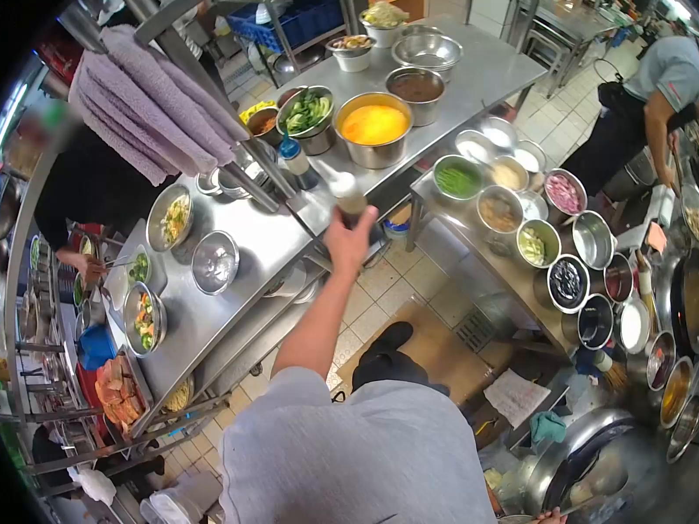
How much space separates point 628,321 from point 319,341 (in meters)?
0.858

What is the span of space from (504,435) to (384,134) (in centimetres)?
92.1

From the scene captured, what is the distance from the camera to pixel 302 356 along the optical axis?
0.410 metres

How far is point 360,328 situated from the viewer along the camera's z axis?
1.455 meters

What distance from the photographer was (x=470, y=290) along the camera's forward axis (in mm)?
1202

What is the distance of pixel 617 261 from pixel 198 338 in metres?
1.380

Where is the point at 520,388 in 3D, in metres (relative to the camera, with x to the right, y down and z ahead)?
(0.585, 0.439, 0.715)

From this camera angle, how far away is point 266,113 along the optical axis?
2.458ft

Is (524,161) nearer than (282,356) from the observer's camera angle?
No

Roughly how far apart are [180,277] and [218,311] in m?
0.211

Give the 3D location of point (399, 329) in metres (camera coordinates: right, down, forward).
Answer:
(0.265, 0.364, 1.396)

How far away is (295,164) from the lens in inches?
24.35

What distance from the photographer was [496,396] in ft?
2.684

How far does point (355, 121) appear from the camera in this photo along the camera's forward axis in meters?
0.666

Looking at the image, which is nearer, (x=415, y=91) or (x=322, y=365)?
(x=322, y=365)

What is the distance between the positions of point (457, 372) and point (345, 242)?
1180 millimetres

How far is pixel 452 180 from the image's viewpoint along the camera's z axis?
27.51 inches

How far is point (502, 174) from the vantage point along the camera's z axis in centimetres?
67.6

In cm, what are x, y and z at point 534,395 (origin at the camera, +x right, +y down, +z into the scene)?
(57.1, 41.9, 61.4)

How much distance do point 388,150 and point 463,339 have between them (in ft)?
3.660

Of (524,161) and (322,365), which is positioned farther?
(524,161)
